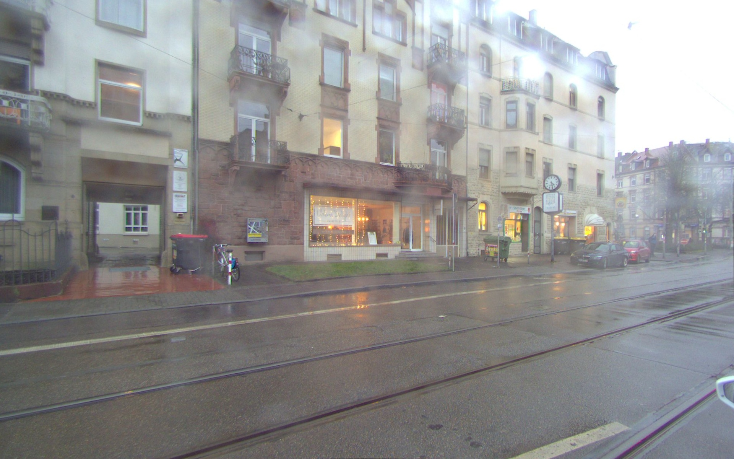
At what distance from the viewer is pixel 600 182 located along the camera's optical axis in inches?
1399

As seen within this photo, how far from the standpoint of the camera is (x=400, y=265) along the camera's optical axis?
15.1 meters

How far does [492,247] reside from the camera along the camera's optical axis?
21563 millimetres

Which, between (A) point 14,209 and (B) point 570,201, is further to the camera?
(B) point 570,201

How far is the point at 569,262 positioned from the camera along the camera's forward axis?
21973 mm

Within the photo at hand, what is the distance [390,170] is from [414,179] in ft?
4.97

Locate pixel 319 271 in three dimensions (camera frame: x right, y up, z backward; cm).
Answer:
(-172, -127, -1274)

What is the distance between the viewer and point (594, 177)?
114 feet

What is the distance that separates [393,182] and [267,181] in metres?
7.28

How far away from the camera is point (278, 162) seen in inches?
647

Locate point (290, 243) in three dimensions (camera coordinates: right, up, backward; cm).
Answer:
(-377, -53, -1780)

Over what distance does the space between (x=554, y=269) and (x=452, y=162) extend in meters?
9.00

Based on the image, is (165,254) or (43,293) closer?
(43,293)

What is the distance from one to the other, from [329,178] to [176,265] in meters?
8.55

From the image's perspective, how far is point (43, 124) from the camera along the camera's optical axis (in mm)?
12423

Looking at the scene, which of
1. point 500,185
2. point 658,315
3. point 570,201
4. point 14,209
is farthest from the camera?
point 570,201

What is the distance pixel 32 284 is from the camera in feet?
27.1

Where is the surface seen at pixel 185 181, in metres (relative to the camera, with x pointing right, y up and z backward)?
(-7.39, 1.93, -15.05)

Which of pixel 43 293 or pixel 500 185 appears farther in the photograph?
pixel 500 185

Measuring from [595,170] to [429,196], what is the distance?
2134 centimetres

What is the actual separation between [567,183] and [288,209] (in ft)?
85.9

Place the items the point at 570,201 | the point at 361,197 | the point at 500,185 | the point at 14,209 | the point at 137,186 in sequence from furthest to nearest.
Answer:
the point at 570,201 → the point at 500,185 → the point at 361,197 → the point at 137,186 → the point at 14,209

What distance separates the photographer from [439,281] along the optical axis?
43.5 ft
